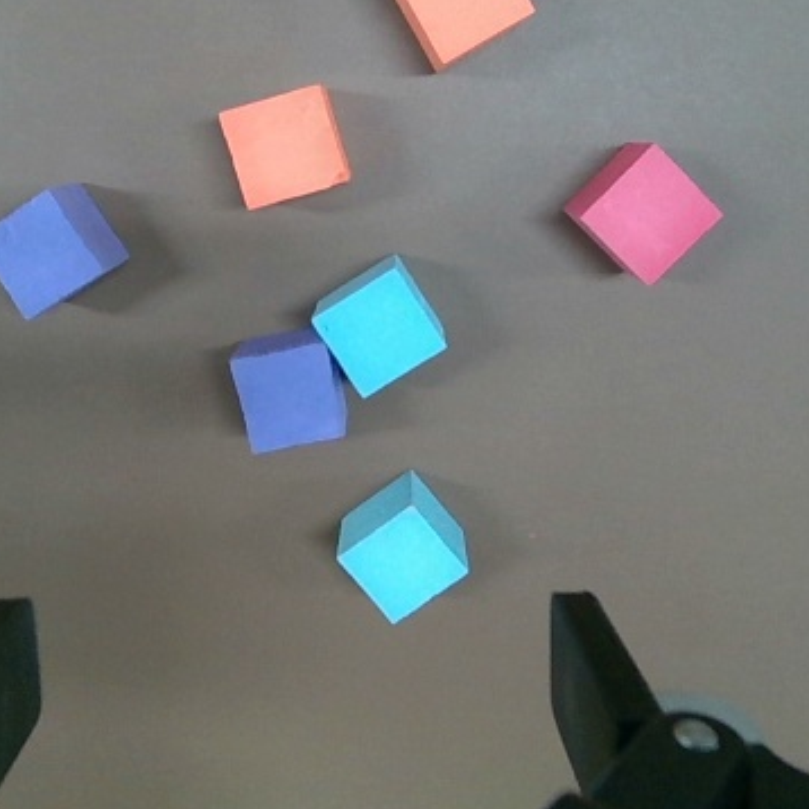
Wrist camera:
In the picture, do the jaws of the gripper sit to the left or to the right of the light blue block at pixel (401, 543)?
Left.
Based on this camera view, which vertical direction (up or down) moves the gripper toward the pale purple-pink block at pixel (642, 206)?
Up.
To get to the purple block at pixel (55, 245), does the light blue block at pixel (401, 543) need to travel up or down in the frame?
Up.
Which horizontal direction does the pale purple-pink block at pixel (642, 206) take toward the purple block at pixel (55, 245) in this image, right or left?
Left.
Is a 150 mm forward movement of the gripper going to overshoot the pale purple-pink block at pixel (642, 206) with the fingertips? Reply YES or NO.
NO.
